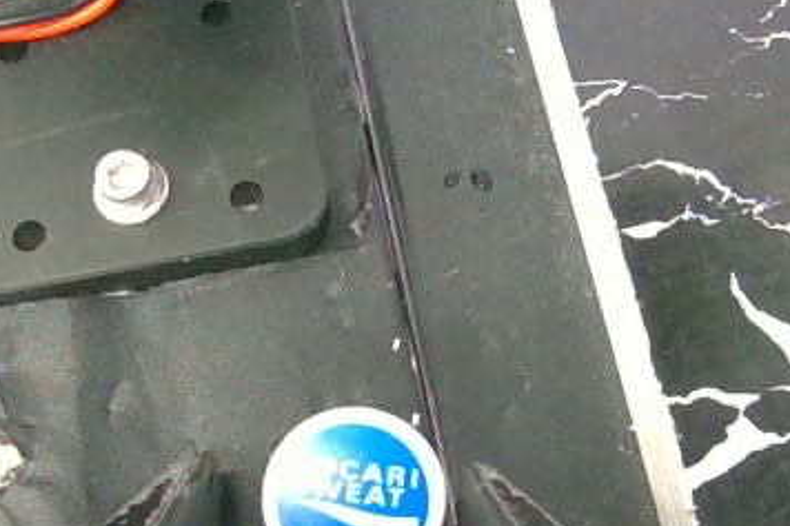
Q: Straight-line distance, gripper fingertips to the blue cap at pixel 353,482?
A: Approximately 0.013 m.
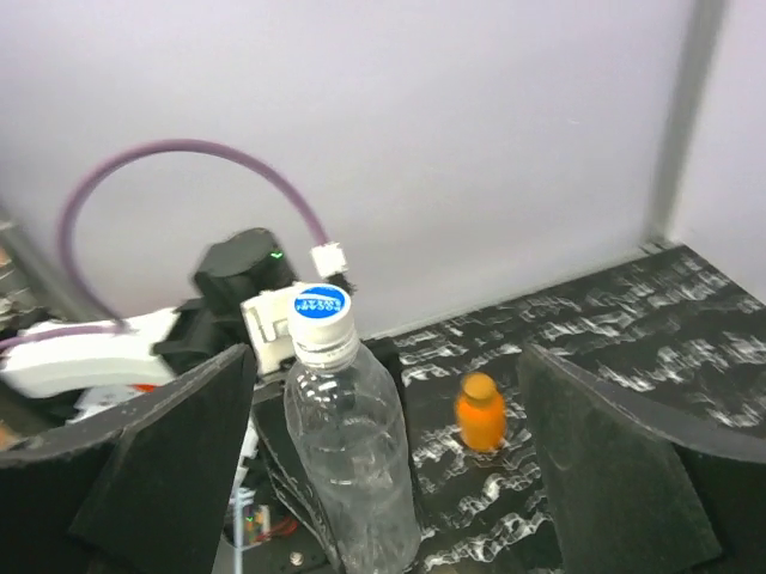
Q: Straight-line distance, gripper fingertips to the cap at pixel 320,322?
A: Approximately 0.065 m.
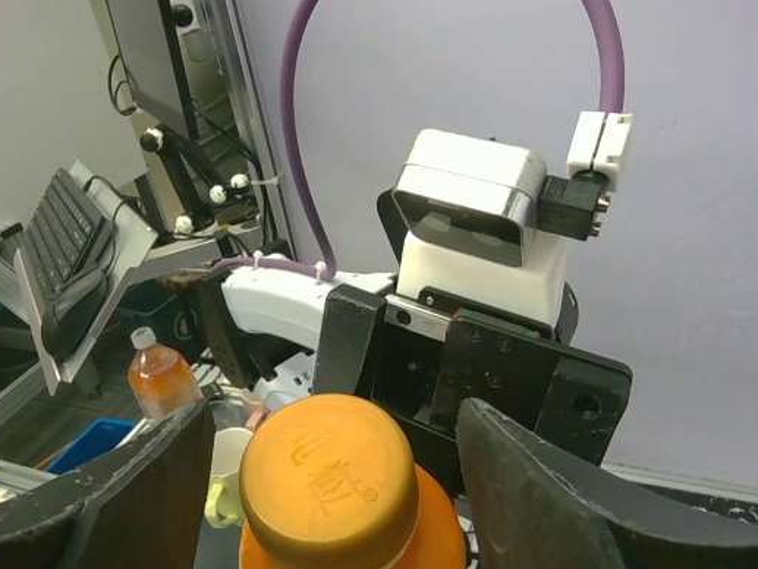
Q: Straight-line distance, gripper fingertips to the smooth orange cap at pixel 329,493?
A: Approximately 0.034 m.
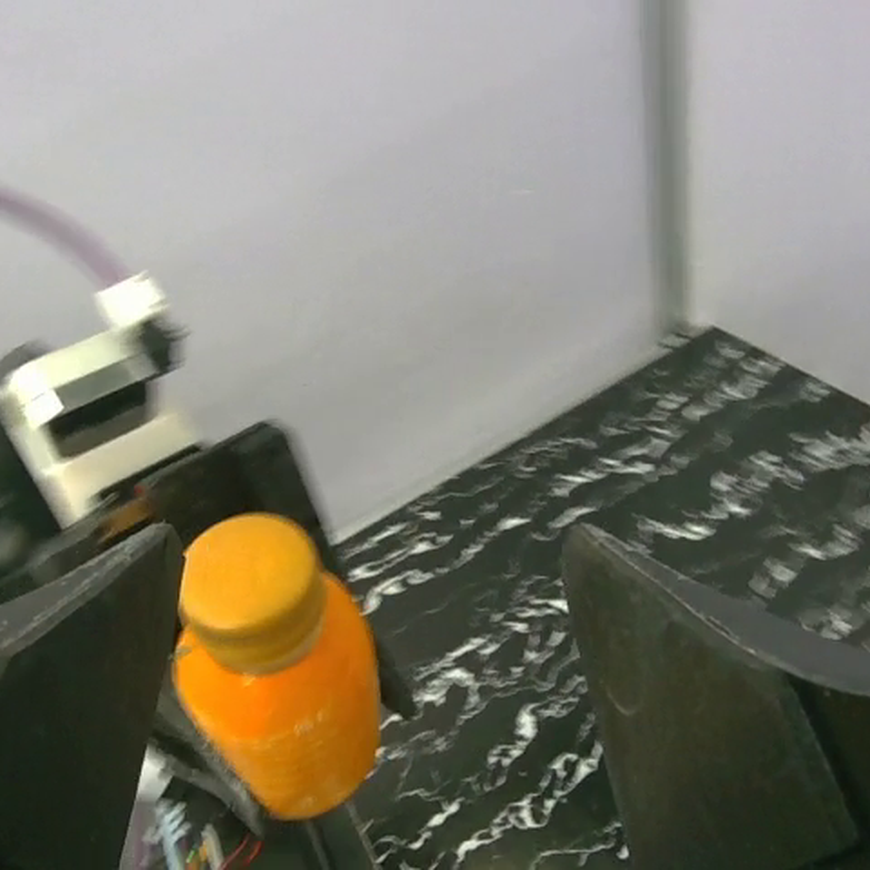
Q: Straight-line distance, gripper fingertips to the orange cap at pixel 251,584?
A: Approximately 0.052 m.
